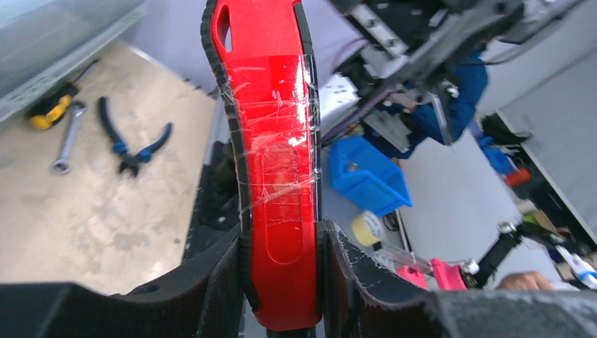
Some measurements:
Tell me the distance from the viewpoint to pixel [553, 104]. Answer in centimeters. About 257.4 cm.
Which one is farther, camera-wise: pixel [129, 182] or pixel [62, 228]? It would be pixel [129, 182].
what depth is pixel [577, 27] at
Answer in centimeters. It's about 229.4 cm away.
Quick one: pixel [211, 193] nearer the lens than pixel [97, 159]? Reply YES or NO. NO
What's the depth to pixel [133, 215] in centimeters? That's 45.5 cm.
